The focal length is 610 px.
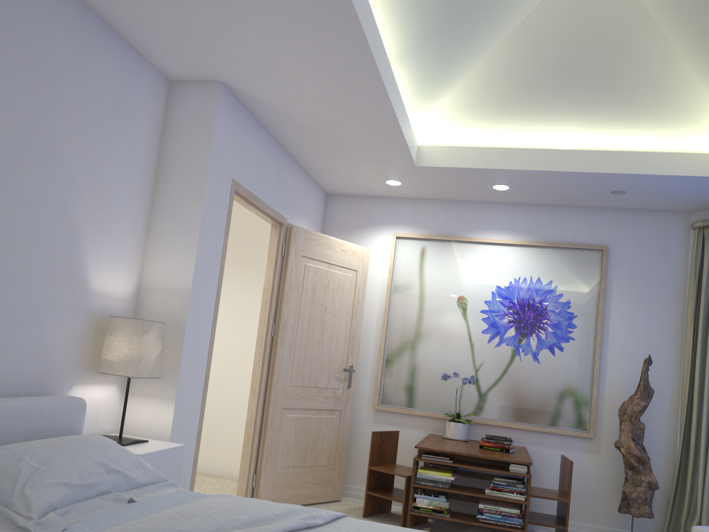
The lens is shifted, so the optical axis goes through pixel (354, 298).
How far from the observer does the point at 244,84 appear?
10.8 feet

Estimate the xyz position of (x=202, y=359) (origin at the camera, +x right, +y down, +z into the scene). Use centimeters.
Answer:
(-83, 33, 335)

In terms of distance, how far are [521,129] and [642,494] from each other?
2.62m

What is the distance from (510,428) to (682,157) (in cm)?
225

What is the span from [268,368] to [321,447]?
797mm

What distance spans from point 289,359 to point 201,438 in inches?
57.0

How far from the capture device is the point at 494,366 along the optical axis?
4.80m

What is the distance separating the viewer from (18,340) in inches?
96.7

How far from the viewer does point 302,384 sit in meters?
4.50

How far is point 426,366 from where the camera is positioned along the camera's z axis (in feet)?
16.2

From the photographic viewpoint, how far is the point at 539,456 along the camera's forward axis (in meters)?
4.66

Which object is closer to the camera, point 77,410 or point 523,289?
point 77,410

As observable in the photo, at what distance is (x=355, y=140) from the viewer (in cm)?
394

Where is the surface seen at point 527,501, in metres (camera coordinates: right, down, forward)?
(1.07, 1.25, 3.79)

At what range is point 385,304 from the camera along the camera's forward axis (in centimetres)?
504

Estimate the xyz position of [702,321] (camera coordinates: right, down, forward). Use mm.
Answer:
(2472, 162, 4357)

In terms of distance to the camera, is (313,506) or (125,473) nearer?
(125,473)

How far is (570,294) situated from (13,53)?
12.9ft

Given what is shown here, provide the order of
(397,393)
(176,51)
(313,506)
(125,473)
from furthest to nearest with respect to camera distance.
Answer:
(397,393), (313,506), (176,51), (125,473)

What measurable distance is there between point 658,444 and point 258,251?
3522 mm

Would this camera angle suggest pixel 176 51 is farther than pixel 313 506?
No

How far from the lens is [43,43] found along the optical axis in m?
2.45

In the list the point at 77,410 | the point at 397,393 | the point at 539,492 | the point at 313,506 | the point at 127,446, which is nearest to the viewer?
the point at 77,410
